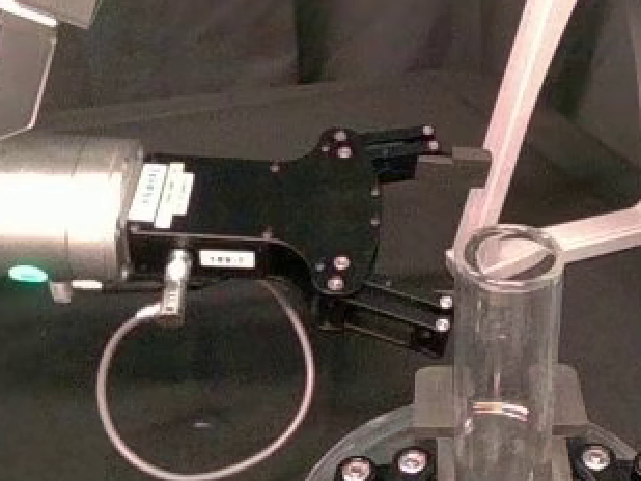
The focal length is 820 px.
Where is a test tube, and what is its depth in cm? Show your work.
Position in the image: (511, 343)
Opposite edges: (455, 391), (552, 391)
Apparent size = 552 − 455 = 97 px
Physical size ≈ 1.6 cm
Distance = focal length × physical size / apparent size = 820 × 1.6 / 97 = 13.5 cm
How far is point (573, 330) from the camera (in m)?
0.454
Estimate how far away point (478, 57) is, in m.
0.855
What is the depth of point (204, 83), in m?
0.761
